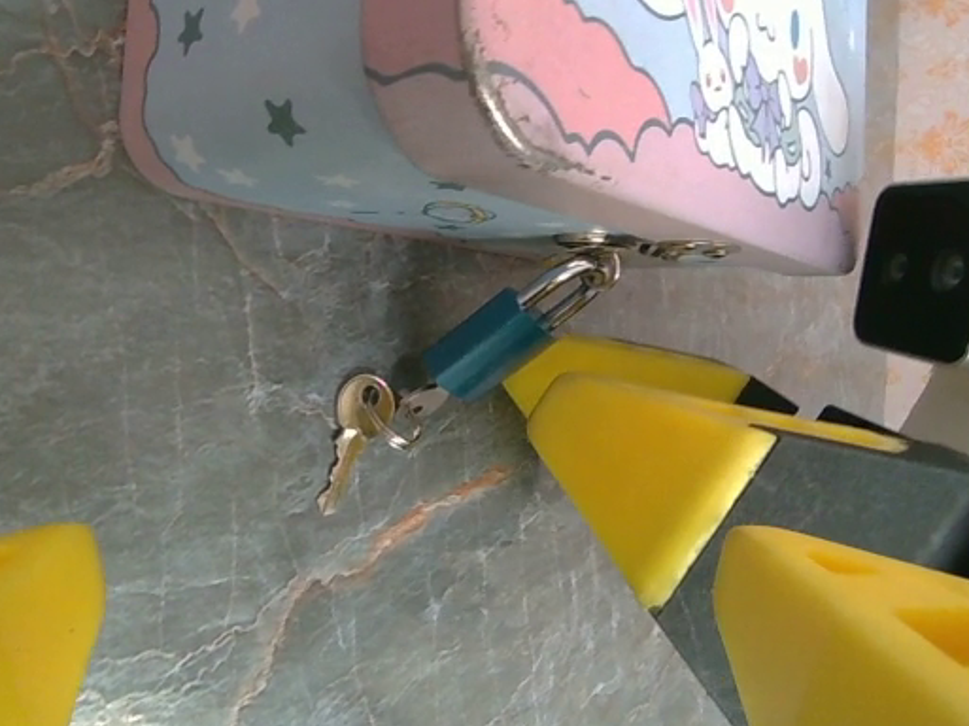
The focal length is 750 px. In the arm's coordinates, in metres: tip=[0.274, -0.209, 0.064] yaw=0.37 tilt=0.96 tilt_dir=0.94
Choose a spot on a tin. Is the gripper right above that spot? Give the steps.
Tin: at (371, 19)
Spot straight below the gripper: (171, 489)
Gap right in the picture: about -0.012 m (as if seen from straight overhead; perspective puts the point's pixel right of the landing spot)
Gap up in the picture: about 0.063 m
Picture right, in the arm's axes = (cos(yaw), sin(yaw)) = (cos(0.37), sin(0.37)) = (0.932, 0.362)
Picture up, in the arm's axes = (-sin(yaw), cos(yaw)) = (-0.362, 0.932)
Move = gap right * picture right + gap up * picture up = -0.012 * (0.932, 0.362) + 0.063 * (-0.362, 0.932) = (-0.034, 0.054) m
Target = tip + move = (0.274, -0.209) + (-0.034, 0.054) = (0.240, -0.155) m
Distance to move = sqrt((-0.034)^2 + 0.054^2) = 0.064 m
Lined up (within 0.02 m)? 0.064 >= 0.02, so no
